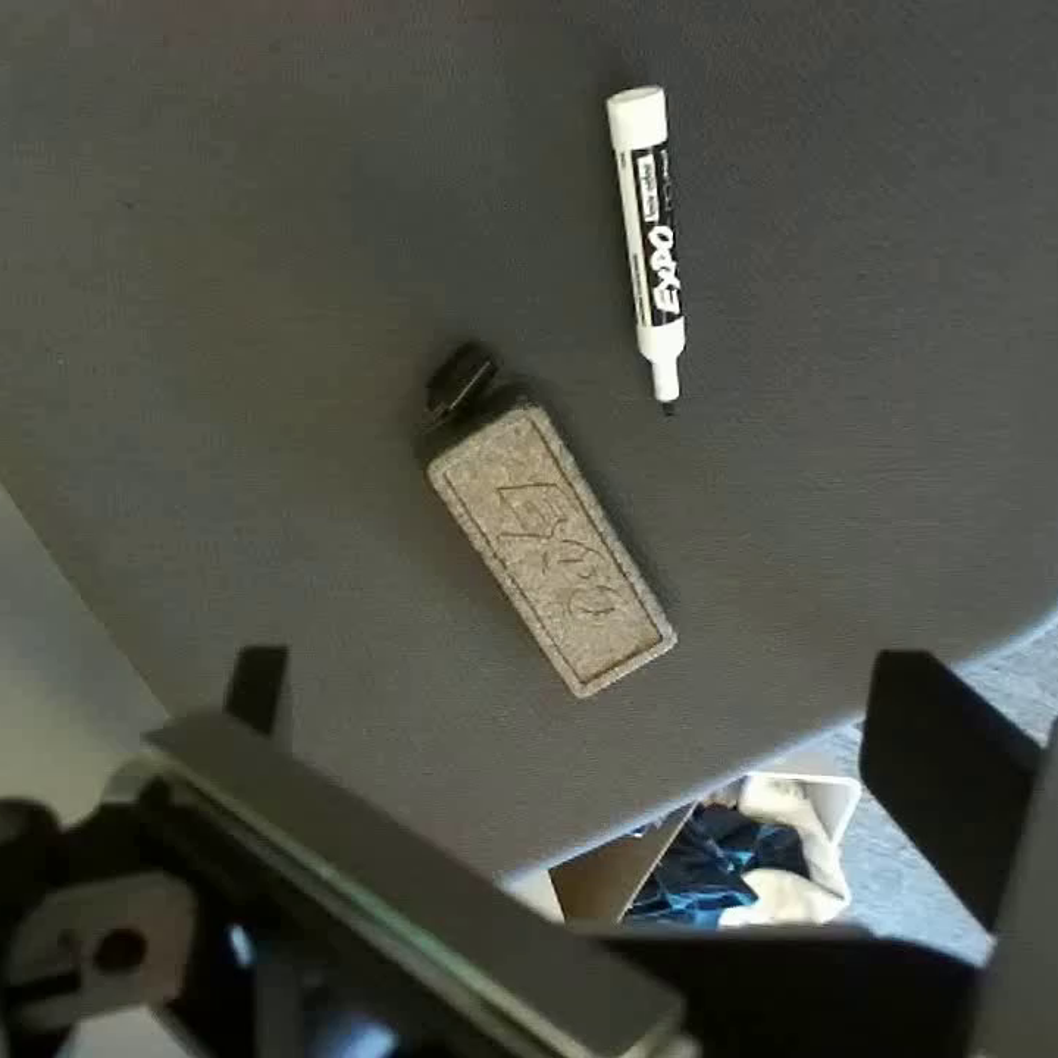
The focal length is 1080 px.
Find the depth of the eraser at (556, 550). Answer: 41.1 cm
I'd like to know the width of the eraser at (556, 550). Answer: 4.9 cm
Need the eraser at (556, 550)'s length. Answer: 14.7 cm
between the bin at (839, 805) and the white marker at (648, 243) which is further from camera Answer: the bin
